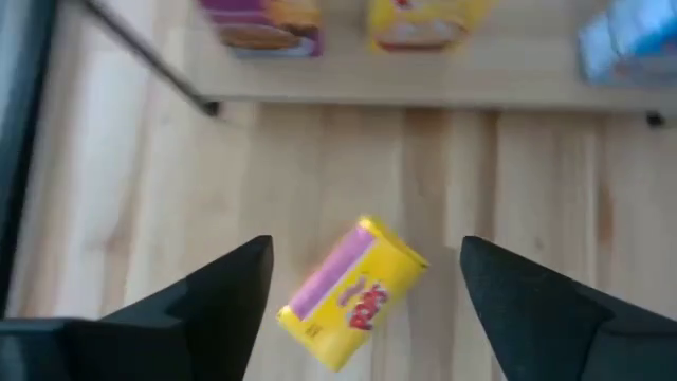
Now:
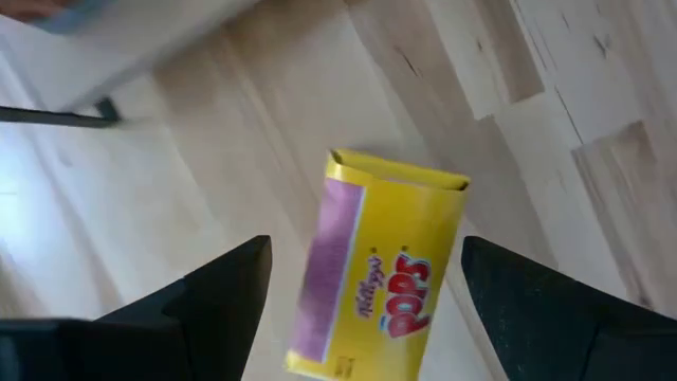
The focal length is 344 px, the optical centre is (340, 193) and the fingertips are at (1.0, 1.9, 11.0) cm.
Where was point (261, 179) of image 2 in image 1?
[288, 202]
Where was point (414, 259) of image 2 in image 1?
[381, 289]
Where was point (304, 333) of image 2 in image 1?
[300, 300]
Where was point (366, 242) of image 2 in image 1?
[363, 266]
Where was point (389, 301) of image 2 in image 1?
[358, 304]
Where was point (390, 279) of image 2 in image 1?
[364, 293]
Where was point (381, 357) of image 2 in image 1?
[336, 335]
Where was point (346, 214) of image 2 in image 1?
[360, 246]
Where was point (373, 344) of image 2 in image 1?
[336, 325]
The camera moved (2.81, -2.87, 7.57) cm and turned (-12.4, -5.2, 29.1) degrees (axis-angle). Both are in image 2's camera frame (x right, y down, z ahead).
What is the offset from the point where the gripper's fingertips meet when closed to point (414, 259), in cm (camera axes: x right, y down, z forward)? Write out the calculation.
In image 1: (381, 289)
Lens distortion: small
With the camera's turn undone = (381, 289) rotated by (12.4, 5.2, -29.1) degrees = (433, 177)
Shift in y = 177 − 259 = -82 px
Pixels from centre = 177 − 193 = -16 px
Depth = (focal length × move down − pixels from centre × move ahead) / shift = (344 × (-2.87) − (-16) × 7.57) / (-82) = (-987.28 − (-121.12)) / (-82) = -866.16 / (-82) = 10.6 cm
Right of the camera = (x − centre x) × depth / focal length = (414 − 340) × 10.6 / 344 = 2.3 cm
Down from the camera = (y − centre y) × depth / focal length = (259 − 193) × 10.6 / 344 = 2.0 cm
Offset = (right, down, depth) − fingertips = (2.3, 2.0, 10.6) − (1.0, 1.9, 11.0) = (1.3, 0.1, -0.4) cm
Between the fingers? yes
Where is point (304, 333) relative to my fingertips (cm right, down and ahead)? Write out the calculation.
In image 1: (300, 300)
Lens distortion: small
With the camera's turn undone = (300, 300) rotated by (12.4, 5.2, -29.1) degrees = (368, 223)
Shift in y = 223 − 333 = -110 px
Pixels from centre = 223 − 193 = 30 px
Depth = (focal length × move down − pixels from centre × move ahead) / shift = (344 × (-2.87) − 30 × 7.57) / (-110) = (-987.28 − 227.1) / (-110) = -1214.38 / (-110) = 11.0 cm
Right of the camera = (x − centre x) × depth / focal length = (304 − 340) × 11.0 / 344 = -1.2 cm
Down from the camera = (y − centre y) × depth / focal length = (333 − 193) × 11.0 / 344 = 4.5 cm
Offset = (right, down, depth) − fingertips = (-1.2, 4.5, 11.0) − (1.0, 1.9, 11.0) = (-2.2, 2.6, 0.0) cm
Between the fingers? no
